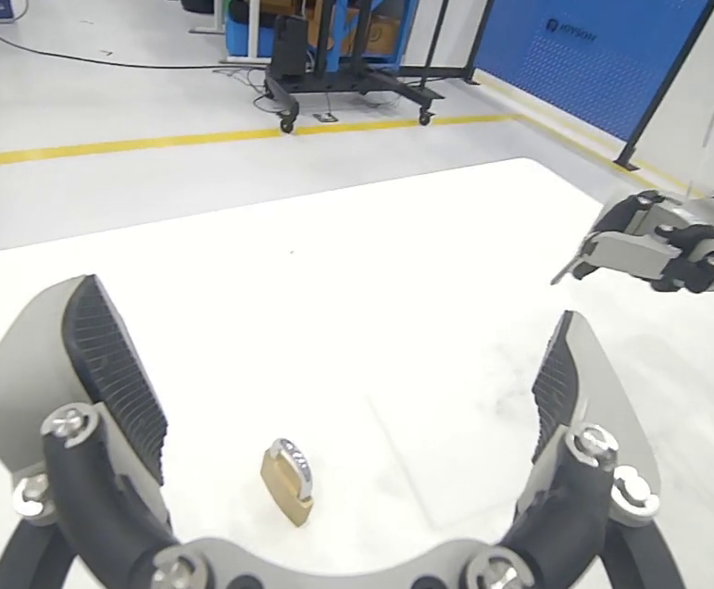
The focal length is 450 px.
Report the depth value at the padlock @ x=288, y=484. 27.1 centimetres.
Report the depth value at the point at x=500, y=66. 337.4 centimetres.
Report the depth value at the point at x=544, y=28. 303.0 centimetres.
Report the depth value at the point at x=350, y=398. 36.1 centimetres.
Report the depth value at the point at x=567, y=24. 291.0 centimetres.
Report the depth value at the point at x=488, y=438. 36.5 centimetres.
